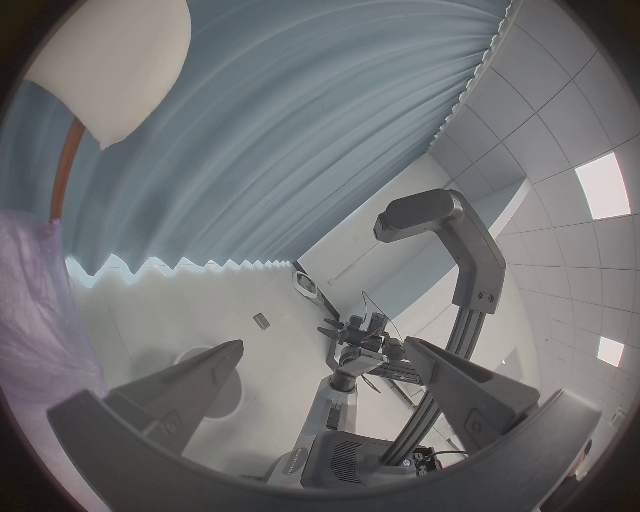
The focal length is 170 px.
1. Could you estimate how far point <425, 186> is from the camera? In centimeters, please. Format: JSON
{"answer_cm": 217.4}
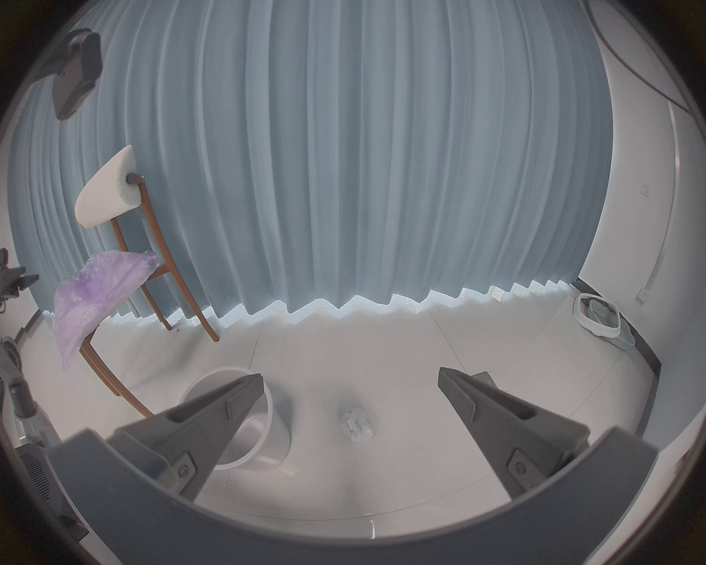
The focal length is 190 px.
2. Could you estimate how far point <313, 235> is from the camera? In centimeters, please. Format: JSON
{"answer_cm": 73.4}
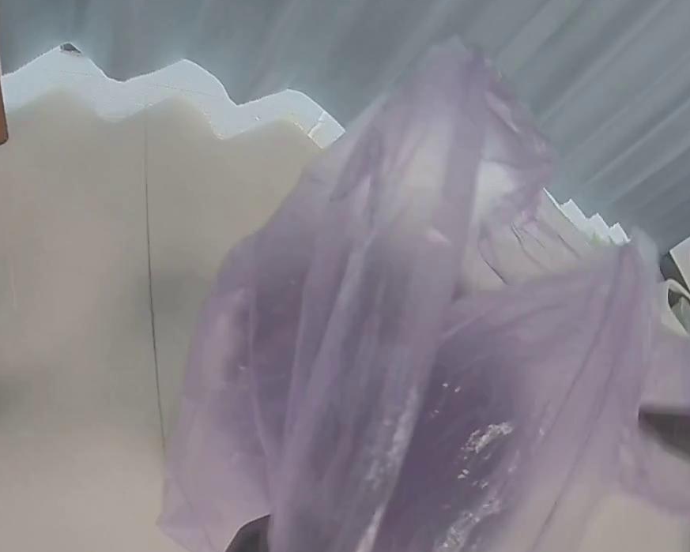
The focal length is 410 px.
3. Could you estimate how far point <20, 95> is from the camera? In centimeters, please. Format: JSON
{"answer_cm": 45.6}
